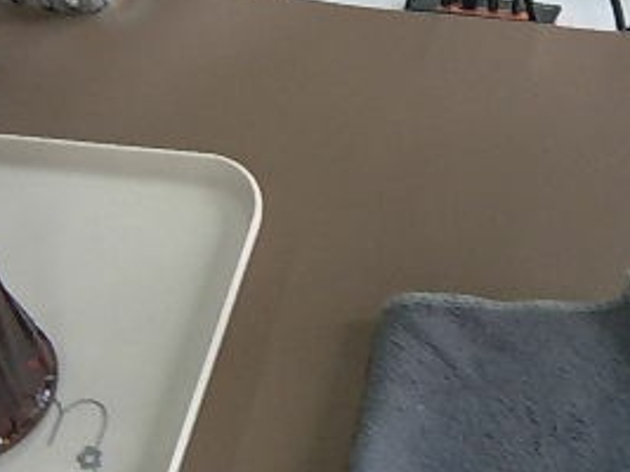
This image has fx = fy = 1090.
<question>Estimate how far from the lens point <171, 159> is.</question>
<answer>53.3 centimetres</answer>
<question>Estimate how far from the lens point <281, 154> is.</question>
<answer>53.4 centimetres</answer>
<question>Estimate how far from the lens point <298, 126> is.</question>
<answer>54.2 centimetres</answer>
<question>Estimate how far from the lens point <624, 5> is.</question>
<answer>66.4 centimetres</answer>
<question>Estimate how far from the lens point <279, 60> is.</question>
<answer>57.1 centimetres</answer>
